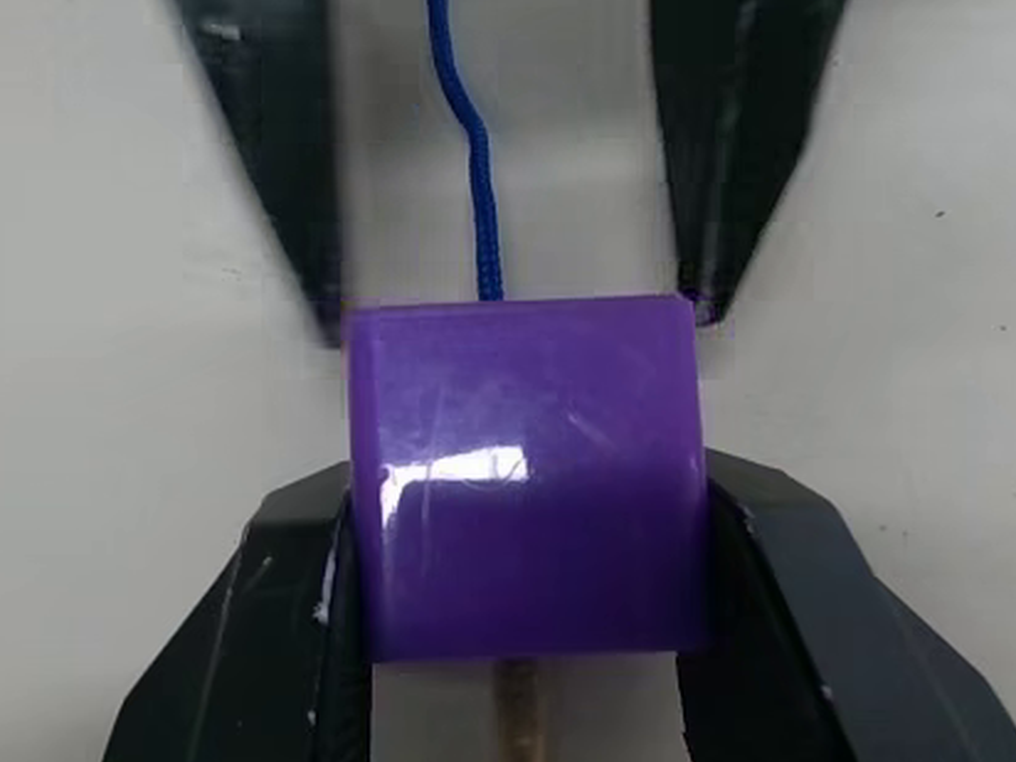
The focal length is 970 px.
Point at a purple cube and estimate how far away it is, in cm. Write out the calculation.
Location: (528, 477)
Endpoints: (522, 300), (535, 655)
Size in pixels = √((535 - 522)² + (655 - 300)²) = 355 px
Real size ≈ 2.9 cm
Depth = focal length · real size / size in pixels = 970 · 2.9 / 355 = 7.9 cm
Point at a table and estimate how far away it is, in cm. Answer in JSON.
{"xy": [1, 151], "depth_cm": 11.8}
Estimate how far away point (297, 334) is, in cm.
10.9
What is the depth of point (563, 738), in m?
0.09
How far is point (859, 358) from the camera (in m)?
0.10
